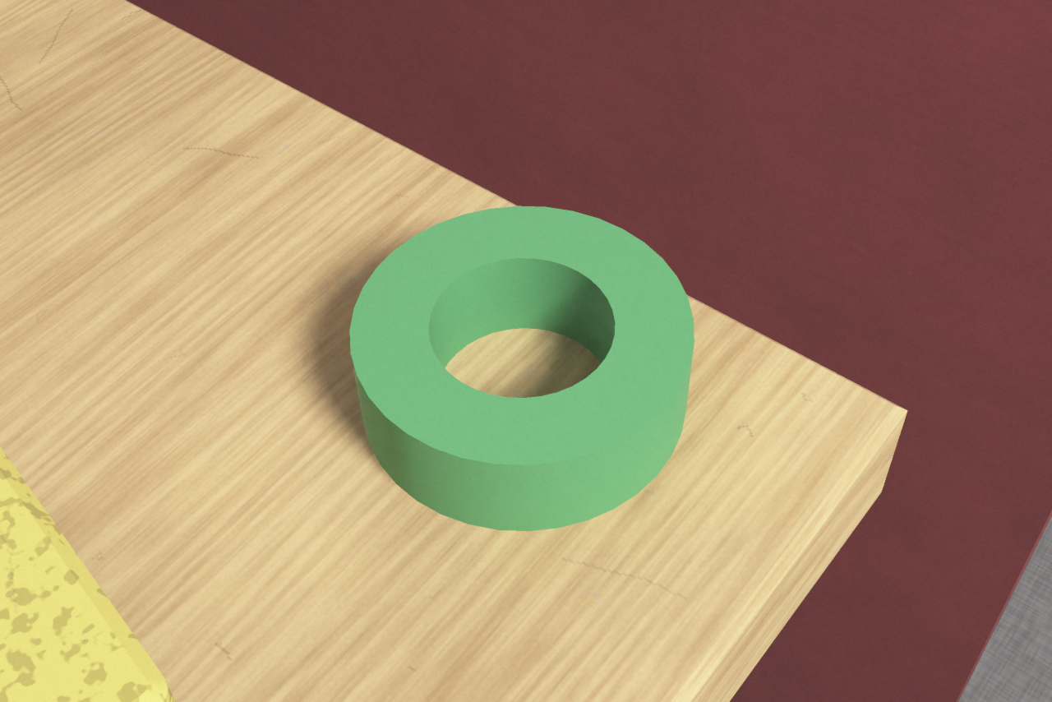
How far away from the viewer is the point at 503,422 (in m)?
0.217

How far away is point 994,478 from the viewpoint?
668 mm

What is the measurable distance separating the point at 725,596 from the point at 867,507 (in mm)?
54

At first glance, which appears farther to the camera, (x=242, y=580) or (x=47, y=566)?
(x=242, y=580)

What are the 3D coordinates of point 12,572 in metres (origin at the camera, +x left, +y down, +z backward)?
(0.067, 0.029, -0.177)

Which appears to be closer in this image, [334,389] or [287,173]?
[334,389]

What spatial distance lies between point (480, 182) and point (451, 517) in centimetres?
57.4

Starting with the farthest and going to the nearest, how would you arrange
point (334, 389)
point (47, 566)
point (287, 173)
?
1. point (287, 173)
2. point (334, 389)
3. point (47, 566)

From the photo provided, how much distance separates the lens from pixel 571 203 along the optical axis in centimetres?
74.5

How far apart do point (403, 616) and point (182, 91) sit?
0.146 metres

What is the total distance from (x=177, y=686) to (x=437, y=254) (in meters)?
0.086

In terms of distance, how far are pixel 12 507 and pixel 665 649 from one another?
99mm

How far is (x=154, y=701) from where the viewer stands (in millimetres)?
166

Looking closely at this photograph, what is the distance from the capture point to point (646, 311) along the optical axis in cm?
23.2

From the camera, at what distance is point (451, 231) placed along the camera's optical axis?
0.246m

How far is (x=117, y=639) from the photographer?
170mm

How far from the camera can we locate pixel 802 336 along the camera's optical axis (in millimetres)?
692

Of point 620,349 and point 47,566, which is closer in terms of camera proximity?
point 47,566

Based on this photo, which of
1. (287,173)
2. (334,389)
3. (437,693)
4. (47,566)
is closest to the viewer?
(47,566)

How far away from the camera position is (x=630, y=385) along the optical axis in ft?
0.728

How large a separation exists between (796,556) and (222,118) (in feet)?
0.522

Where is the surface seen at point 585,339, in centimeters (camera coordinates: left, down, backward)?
(-1.1, -0.2, -25.1)

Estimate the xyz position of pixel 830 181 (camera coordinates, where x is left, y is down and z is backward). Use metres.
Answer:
(-0.139, -0.077, -0.613)
